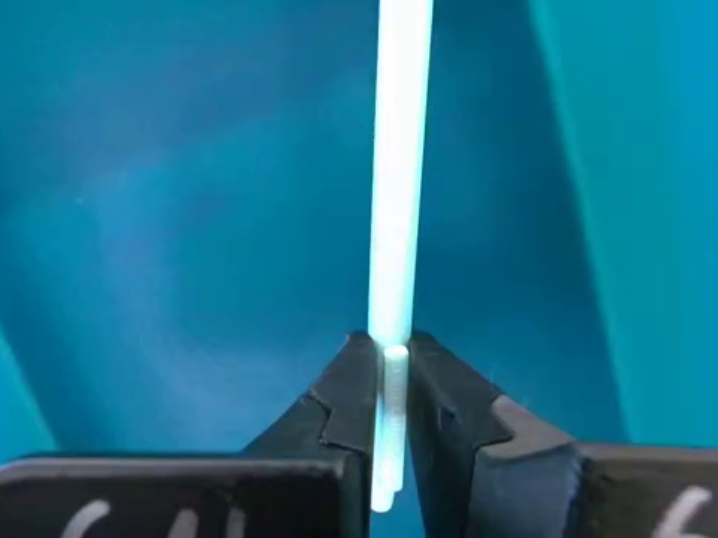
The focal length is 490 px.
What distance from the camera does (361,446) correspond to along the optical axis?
6.0cm

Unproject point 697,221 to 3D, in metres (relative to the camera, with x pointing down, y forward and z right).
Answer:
(-0.013, 0.131, 0.091)

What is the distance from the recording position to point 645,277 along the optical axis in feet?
0.439

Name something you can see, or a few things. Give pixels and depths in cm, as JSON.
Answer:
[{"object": "thin pale stick", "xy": [401, 150], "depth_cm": 9.6}]

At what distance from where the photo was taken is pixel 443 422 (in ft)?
0.233

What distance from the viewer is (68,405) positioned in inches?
5.59

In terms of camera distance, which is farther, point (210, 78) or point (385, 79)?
point (210, 78)

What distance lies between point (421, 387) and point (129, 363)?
9.7cm

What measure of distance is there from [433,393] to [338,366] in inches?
0.70

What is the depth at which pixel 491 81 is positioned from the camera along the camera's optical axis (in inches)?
4.92

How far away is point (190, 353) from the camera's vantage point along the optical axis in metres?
0.139

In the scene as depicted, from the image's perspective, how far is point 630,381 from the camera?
0.457 feet

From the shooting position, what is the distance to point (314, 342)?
0.138 metres

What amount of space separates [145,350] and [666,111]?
15.6cm

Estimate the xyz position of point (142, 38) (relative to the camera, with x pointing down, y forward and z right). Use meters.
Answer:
(-0.060, 0.123, -0.056)

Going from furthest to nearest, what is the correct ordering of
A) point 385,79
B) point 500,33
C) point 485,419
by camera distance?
point 500,33
point 385,79
point 485,419
